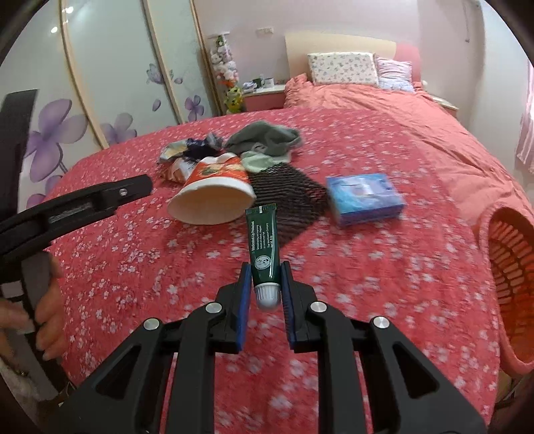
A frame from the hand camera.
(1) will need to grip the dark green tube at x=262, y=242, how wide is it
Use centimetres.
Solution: Just about 1.6 centimetres.
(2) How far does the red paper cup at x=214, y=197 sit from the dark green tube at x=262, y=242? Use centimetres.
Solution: Looks like 8.0 centimetres.
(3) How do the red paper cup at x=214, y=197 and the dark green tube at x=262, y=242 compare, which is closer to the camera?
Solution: That would be the dark green tube.
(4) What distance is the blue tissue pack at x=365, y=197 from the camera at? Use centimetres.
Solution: Roughly 17.1 centimetres.
